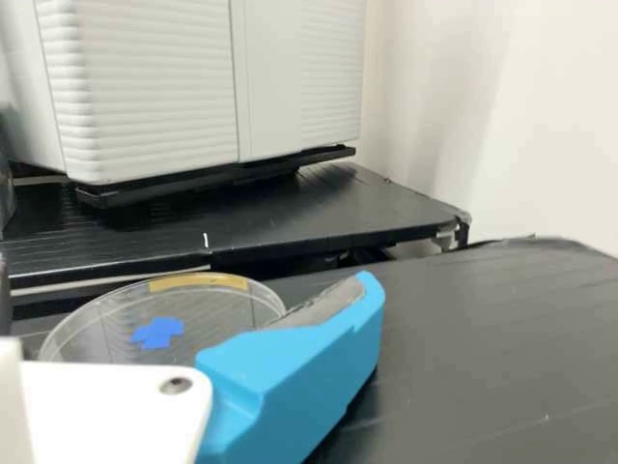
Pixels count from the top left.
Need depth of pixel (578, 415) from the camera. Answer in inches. 5.4
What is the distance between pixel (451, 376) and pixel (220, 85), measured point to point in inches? 11.3
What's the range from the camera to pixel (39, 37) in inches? 11.2
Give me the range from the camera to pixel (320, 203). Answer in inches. 14.9
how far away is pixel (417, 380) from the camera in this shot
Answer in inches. 6.0
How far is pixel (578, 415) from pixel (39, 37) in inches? 14.2
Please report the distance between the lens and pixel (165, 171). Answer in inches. 13.0
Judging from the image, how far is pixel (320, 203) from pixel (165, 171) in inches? 5.2
